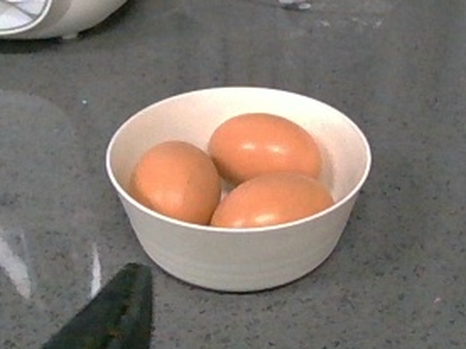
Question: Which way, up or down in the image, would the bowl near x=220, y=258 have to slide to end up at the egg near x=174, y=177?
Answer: Up.

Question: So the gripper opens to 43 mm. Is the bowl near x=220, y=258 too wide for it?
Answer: Yes.

